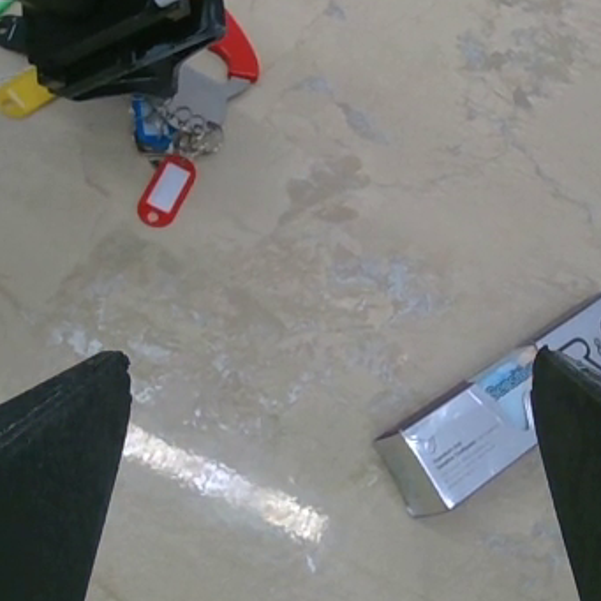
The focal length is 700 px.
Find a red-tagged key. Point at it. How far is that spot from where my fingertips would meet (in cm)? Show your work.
Where the fingertips would meet: pixel (328, 363), depth ≈ 14.9 cm
Red-tagged key: pixel (163, 200), depth ≈ 40.7 cm
Forward = object depth - fingertip depth = 40.7 - 14.9 = 25.8 cm
Right of the fingertips ≈ -9.9 cm
Down from the fingertips ≈ -6.5 cm
Total distance = √(forward² + right² + down²) = √(25.8² + (-9.9)² + (-6.5)²) = 28.4 cm
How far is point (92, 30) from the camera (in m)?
0.305
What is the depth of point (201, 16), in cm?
29.8
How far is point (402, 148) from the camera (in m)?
0.476
